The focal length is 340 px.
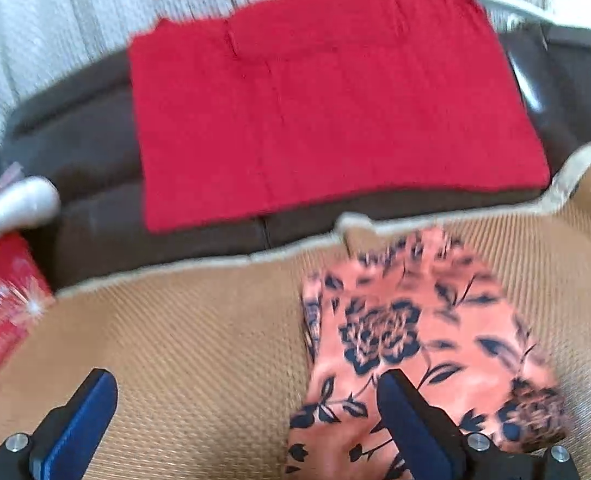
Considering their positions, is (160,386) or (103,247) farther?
(103,247)

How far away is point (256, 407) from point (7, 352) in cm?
49.0

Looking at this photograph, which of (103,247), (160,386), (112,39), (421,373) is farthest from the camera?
(112,39)

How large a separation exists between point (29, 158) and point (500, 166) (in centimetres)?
115.6

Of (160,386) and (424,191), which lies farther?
(424,191)

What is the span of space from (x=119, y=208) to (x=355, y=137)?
19.48 inches

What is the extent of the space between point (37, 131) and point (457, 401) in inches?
41.28

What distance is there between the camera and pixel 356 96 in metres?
0.636

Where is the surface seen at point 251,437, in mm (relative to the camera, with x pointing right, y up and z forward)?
(-36, -180, 268)

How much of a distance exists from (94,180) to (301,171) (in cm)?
47.3

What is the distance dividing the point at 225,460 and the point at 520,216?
649mm

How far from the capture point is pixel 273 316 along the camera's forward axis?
1.364 feet

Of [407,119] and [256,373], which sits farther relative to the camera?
[407,119]

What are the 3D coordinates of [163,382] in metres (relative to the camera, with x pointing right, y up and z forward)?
(-0.147, -0.161, 0.332)

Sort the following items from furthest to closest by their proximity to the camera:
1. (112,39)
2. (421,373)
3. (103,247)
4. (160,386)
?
(112,39)
(103,247)
(160,386)
(421,373)

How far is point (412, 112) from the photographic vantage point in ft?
2.050

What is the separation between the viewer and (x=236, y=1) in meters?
0.877

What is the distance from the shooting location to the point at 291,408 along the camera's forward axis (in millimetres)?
292

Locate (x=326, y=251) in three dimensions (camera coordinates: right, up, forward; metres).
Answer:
(0.050, -0.018, 0.537)

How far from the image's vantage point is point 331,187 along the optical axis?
624 millimetres

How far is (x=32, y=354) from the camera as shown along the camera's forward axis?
39.7 centimetres

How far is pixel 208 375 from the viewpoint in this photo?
33.8cm

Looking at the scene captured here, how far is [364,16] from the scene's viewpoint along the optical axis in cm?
65.7
